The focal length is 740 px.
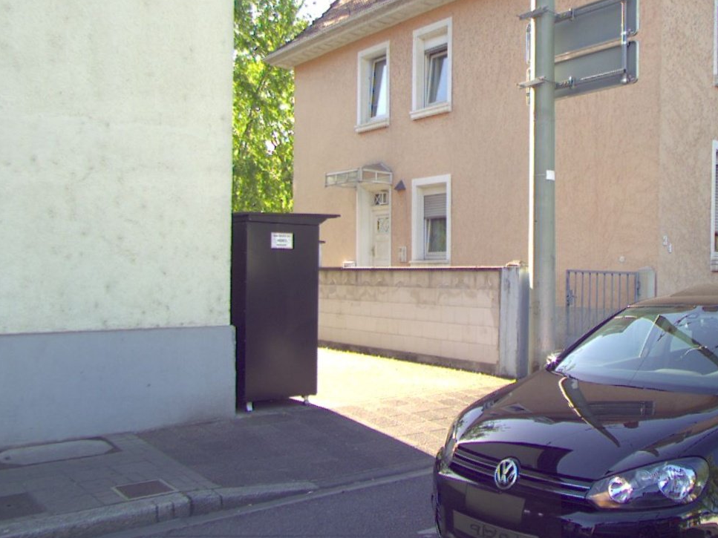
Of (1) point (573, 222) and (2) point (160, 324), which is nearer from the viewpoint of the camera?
(2) point (160, 324)

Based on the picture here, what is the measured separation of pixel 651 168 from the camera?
39.1 ft

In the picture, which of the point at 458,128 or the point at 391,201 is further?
the point at 391,201

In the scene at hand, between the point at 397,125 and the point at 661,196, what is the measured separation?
7191 millimetres

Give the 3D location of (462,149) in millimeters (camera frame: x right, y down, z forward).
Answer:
(2207, -2448, 15587)

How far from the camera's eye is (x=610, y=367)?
437cm

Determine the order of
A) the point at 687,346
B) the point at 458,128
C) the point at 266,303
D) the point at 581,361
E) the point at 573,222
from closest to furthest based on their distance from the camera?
the point at 581,361 → the point at 687,346 → the point at 266,303 → the point at 573,222 → the point at 458,128

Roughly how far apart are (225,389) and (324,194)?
13.1 metres

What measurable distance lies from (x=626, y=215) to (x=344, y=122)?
8.89 metres

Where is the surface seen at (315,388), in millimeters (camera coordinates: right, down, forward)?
(-451, 1227, 7908)

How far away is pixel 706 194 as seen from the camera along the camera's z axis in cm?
1260

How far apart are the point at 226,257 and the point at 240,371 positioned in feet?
3.70

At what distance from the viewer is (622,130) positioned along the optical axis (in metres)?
12.4

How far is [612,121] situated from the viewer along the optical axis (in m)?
12.6

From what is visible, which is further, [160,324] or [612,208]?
[612,208]

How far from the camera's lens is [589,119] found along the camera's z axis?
12939 millimetres

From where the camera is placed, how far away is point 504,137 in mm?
14584

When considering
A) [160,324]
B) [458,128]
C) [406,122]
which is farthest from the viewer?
[406,122]

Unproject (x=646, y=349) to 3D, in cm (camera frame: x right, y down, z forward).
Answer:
(210, 57, 524)

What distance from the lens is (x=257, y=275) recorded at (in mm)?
7546

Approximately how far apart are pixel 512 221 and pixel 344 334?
161 inches

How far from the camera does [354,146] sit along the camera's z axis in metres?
18.8

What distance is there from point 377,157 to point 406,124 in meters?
1.30
